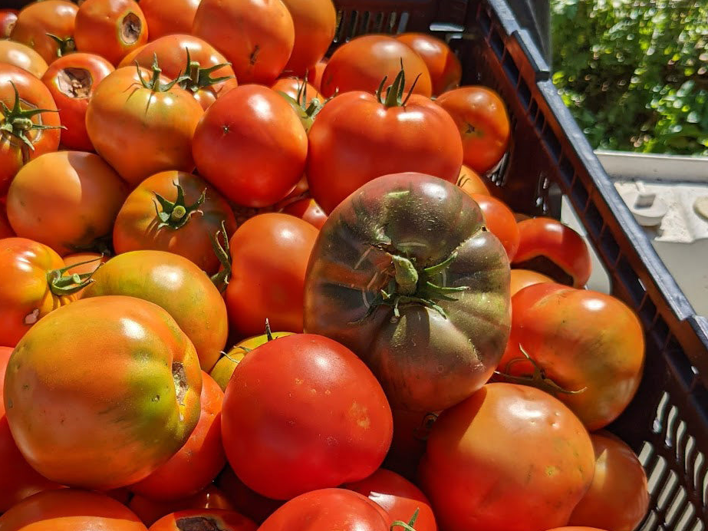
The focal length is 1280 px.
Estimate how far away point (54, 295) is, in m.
0.655
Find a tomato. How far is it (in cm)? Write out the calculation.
Pixel: (411, 288)
Edges: (369, 183), (456, 402)
Size in the image = √((456 - 369)² + (402 - 183)²) = 236 px
Actual size ≈ 10.8 cm
Distance = focal length × actual size / size in the image = 1280 × 10.8 / 236 = 58.6 cm
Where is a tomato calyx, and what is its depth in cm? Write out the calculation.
Pixel: (415, 284)
Edges: (381, 288), (466, 285)
Size in the image = √((466 - 381)² + (288 - 285)²) = 85 px
Actual size ≈ 3.8 cm
Distance = focal length × actual size / size in the image = 1280 × 3.8 / 85 = 57.2 cm
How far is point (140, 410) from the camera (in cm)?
53.3
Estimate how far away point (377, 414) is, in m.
0.563
